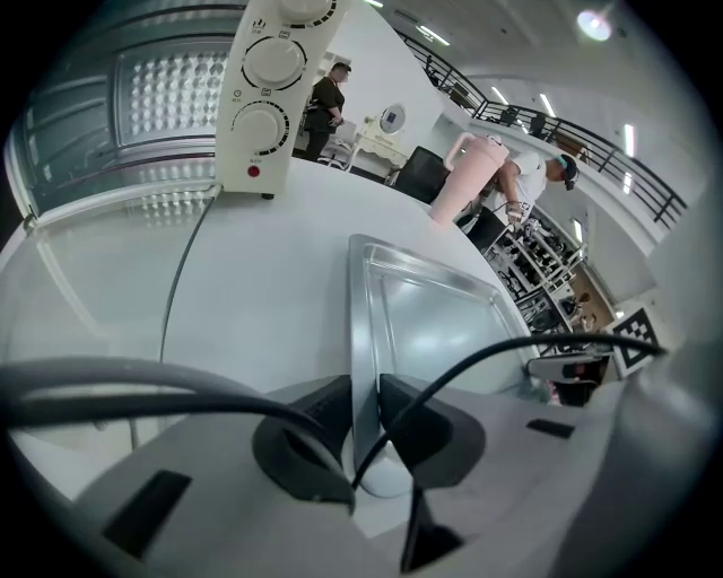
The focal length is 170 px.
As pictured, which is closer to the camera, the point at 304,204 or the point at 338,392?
the point at 338,392

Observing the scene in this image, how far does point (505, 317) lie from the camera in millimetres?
235

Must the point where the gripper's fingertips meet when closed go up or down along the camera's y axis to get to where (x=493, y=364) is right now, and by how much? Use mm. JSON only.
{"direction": "down", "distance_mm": 41}

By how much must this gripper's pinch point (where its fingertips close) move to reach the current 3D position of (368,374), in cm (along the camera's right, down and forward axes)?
(-0.4, 0.6, 0.1)

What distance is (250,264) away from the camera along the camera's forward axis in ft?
0.447

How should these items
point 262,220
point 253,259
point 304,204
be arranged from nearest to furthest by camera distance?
point 253,259
point 262,220
point 304,204

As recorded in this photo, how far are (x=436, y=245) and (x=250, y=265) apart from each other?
0.321m

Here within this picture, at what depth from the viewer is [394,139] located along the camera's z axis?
8.765ft

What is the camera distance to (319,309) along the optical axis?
140 mm

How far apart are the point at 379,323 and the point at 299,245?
11.7 centimetres

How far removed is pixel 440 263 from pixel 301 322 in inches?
7.47

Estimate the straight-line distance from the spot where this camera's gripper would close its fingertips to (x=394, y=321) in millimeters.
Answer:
61

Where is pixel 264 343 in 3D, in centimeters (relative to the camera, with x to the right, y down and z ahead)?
(-6.9, 3.8, 10.6)

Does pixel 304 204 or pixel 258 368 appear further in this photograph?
pixel 304 204

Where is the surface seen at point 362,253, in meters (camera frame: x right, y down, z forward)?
(-0.001, -0.038, 0.177)

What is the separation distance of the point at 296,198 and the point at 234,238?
128 mm

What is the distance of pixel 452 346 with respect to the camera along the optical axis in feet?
0.552

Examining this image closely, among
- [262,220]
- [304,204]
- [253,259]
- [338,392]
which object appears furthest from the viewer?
[304,204]

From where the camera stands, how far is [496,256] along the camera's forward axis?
319.2 centimetres

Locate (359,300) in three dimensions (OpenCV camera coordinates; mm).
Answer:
(-3, 10, 142)

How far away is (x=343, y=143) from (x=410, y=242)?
3.345 meters

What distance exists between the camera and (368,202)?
0.321 metres

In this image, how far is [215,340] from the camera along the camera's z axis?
0.091 m

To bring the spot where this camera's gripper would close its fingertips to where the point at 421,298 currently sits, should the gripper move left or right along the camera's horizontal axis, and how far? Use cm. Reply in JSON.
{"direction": "right", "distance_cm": 6.2}

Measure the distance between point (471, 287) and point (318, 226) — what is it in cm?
24.4

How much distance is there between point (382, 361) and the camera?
0.138 m

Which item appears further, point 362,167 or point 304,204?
point 362,167
